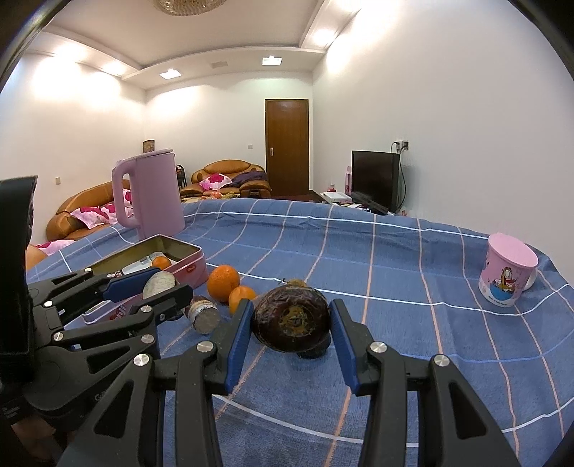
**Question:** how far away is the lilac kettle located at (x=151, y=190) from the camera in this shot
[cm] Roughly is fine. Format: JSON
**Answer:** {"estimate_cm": 43}

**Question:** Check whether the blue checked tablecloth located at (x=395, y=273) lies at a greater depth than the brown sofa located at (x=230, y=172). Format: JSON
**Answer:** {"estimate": false}

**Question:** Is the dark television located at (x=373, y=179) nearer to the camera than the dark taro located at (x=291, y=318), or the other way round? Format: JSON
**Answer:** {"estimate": "dark taro"}

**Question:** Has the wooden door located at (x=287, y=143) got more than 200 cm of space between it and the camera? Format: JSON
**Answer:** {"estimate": true}

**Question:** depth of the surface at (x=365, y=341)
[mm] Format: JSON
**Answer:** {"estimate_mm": 79}

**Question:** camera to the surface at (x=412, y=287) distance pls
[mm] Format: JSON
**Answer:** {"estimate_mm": 281}

